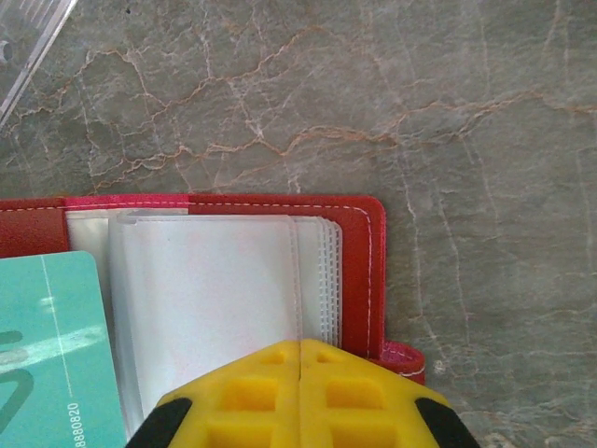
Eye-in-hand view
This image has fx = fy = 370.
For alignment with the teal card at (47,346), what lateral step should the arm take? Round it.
7 centimetres left
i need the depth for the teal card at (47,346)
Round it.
10 centimetres
